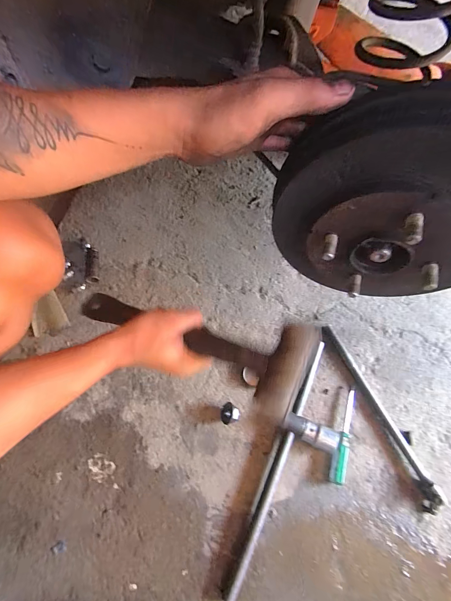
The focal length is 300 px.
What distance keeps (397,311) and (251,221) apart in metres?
0.396

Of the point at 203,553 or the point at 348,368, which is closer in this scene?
the point at 203,553

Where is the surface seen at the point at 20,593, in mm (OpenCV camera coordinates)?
(-314, 448, 419)

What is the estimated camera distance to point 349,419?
572 millimetres

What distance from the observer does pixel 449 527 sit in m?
0.506

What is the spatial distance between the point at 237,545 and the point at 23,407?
0.409 metres

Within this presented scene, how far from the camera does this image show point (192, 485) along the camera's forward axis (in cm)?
50.5

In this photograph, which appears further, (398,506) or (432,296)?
(432,296)

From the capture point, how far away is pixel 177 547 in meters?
0.465

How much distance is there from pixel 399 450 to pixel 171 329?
0.500m

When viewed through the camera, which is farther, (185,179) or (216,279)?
(185,179)

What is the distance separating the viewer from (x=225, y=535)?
47.3 cm

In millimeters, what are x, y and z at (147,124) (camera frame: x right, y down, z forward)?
(-57, -126, 223)

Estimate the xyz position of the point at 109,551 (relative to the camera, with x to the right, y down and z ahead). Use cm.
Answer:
(-18.9, 40.8, 45.5)

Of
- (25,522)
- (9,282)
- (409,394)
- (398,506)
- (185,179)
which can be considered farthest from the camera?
(185,179)

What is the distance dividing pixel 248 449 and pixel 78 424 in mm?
317

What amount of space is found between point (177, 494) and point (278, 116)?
555 millimetres

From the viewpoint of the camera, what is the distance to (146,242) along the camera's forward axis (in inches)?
28.16

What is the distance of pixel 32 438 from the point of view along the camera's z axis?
513 mm

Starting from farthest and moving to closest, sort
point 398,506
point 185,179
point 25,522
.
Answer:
point 185,179, point 398,506, point 25,522

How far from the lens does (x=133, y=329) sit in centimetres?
32.7

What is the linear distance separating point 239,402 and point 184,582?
11.49 inches

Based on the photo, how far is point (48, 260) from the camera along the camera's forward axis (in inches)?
10.69
